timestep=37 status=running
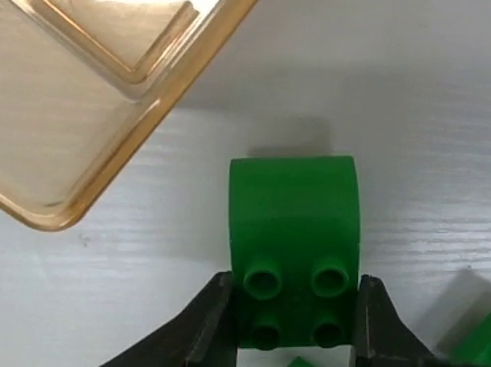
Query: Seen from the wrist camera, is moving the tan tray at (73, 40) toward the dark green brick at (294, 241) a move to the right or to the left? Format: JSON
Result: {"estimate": "right"}
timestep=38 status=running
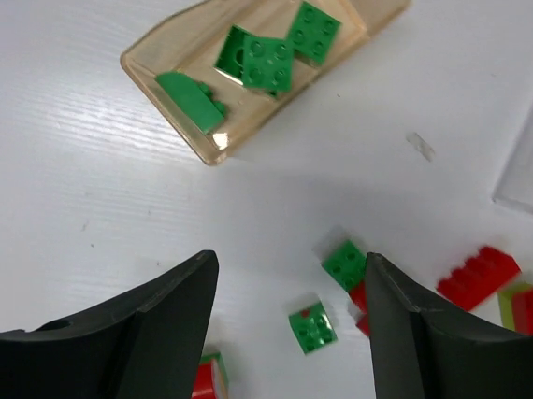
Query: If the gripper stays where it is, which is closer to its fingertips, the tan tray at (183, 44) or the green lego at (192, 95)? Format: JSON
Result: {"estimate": "green lego"}
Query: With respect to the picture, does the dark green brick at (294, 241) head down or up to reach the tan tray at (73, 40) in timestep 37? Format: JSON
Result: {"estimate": "up"}
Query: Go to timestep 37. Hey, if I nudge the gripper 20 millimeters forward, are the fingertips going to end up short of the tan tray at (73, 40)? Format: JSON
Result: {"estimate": true}
